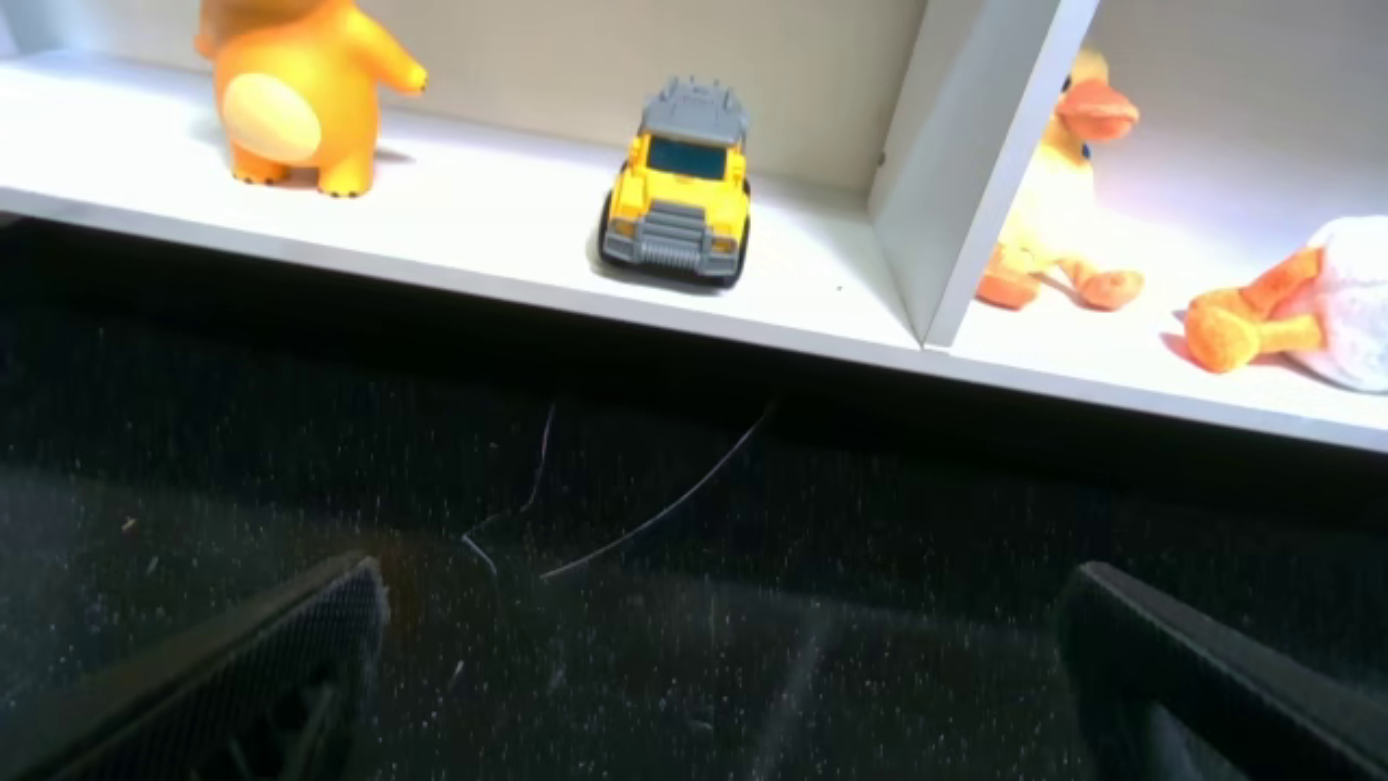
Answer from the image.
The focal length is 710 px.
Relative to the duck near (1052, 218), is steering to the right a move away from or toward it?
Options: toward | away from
toward
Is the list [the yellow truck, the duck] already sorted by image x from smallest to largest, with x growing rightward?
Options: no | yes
yes
